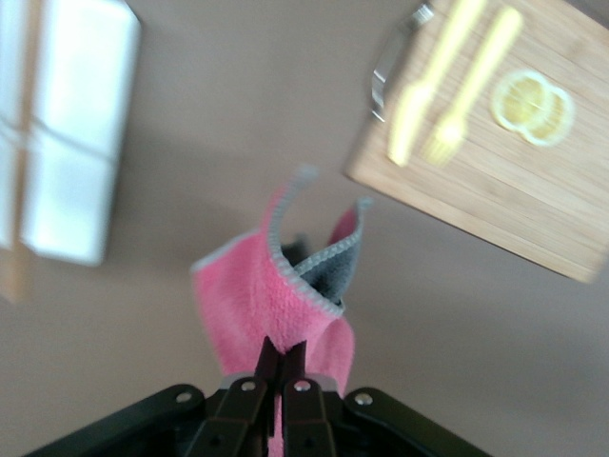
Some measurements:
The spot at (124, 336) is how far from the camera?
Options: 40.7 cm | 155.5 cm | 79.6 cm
40.7 cm
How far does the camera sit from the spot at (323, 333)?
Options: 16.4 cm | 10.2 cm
16.4 cm
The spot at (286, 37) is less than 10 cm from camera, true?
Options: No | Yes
No
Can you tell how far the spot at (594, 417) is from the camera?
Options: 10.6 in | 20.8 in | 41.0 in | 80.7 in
20.8 in
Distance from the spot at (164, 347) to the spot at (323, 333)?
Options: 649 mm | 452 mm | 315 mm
315 mm
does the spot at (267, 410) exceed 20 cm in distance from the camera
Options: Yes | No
No
